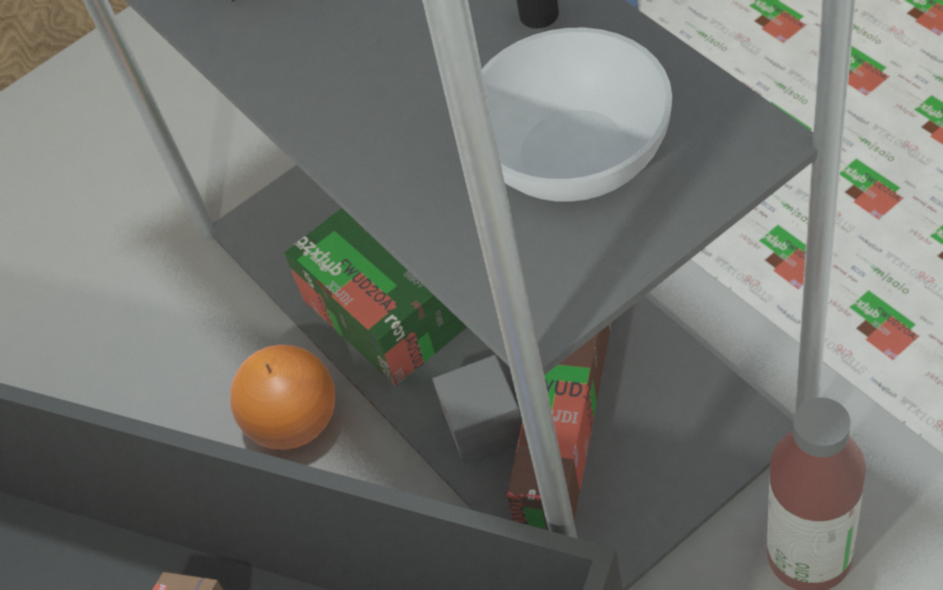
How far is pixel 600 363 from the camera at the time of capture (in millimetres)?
1006

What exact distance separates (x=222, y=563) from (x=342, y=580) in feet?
0.323

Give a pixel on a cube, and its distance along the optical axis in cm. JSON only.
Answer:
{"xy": [479, 408], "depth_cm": 96.2}

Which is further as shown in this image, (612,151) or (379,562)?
(379,562)

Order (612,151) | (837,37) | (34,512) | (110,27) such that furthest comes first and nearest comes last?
(34,512) → (110,27) → (612,151) → (837,37)

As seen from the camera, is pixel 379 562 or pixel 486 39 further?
pixel 379 562

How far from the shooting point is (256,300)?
1107mm

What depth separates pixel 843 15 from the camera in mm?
650

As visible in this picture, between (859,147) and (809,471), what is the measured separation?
1570 mm

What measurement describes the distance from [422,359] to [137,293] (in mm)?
245

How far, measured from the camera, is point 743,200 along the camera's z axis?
0.717 meters

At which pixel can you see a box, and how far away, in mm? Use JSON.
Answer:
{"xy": [370, 297], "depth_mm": 1005}

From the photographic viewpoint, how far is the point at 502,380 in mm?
972

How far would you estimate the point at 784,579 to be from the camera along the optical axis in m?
0.912

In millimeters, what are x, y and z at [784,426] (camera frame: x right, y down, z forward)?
(209, 88, 973)

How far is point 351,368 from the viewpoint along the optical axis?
105.0 centimetres

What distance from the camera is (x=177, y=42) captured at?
2.761 feet

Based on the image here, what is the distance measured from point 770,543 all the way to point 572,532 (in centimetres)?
16.5

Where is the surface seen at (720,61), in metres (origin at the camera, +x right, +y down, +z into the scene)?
(0.413, -0.387, 2.427)
